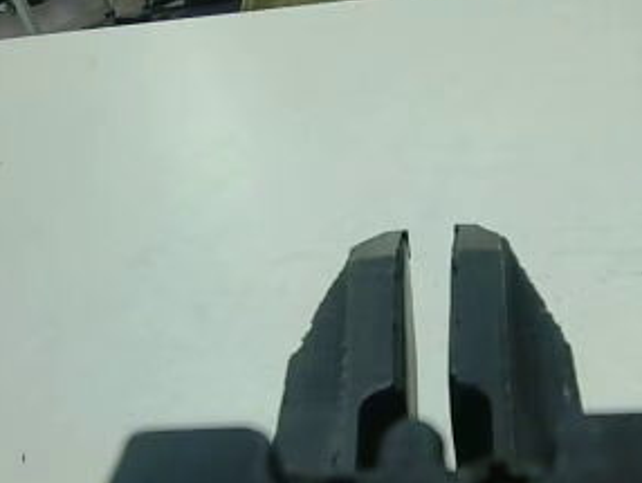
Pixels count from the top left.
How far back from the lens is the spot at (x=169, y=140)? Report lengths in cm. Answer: About 39.8 cm
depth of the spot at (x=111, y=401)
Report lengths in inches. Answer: About 8.5 in
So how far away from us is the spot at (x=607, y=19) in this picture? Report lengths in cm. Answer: About 40.3 cm
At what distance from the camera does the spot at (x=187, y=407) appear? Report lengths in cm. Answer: About 20.4 cm
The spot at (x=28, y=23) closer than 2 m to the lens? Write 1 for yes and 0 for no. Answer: 0
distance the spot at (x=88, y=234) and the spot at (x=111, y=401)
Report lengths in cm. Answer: About 12.1 cm
